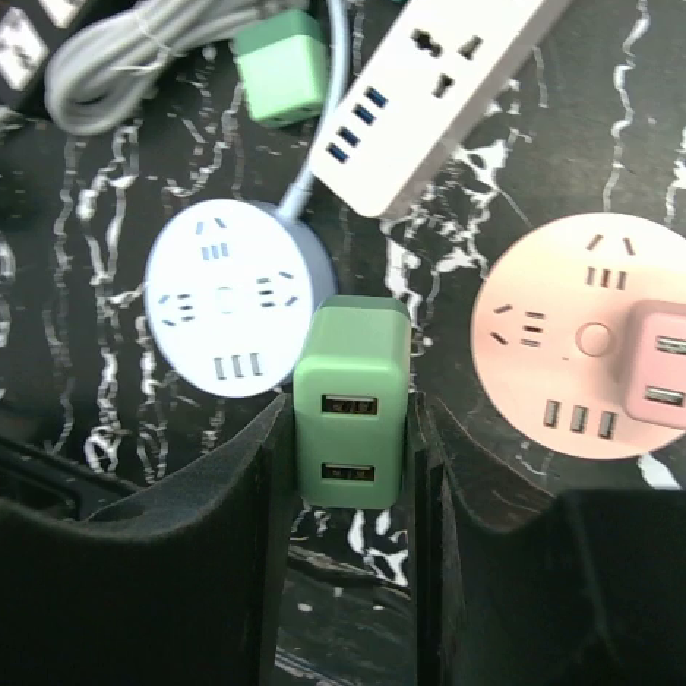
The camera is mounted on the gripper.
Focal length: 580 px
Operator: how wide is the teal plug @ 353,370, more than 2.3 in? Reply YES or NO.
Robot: NO
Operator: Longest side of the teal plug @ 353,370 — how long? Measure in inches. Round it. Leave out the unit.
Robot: 2
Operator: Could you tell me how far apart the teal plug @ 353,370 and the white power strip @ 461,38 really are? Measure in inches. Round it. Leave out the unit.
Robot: 7
